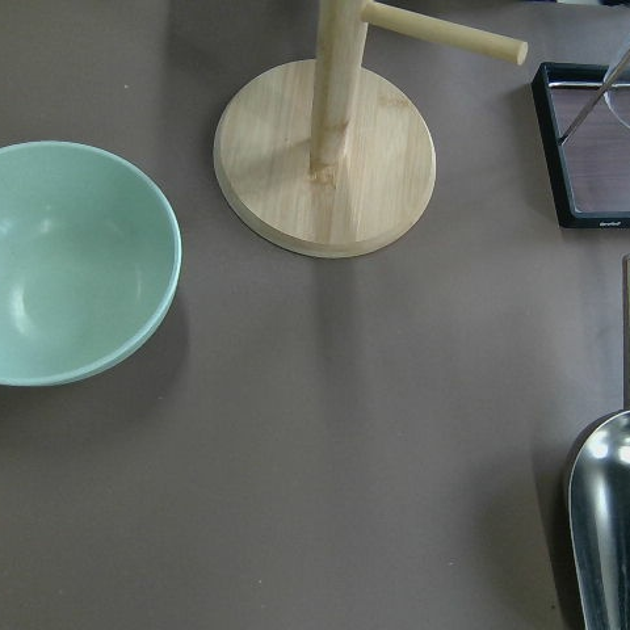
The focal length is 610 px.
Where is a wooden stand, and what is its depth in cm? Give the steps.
Location: (327, 163)
Edges: (282, 66), (434, 167)
Size in pixels = sqrt((434 - 282)**2 + (167 - 66)**2) = 182 px
True size ~ 12.7 cm
Distance = focal length * true size / size in pixels = 610 * 12.7 / 182 = 42.6 cm
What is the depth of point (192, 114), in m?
0.410
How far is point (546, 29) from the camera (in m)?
0.492
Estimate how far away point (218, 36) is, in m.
0.434
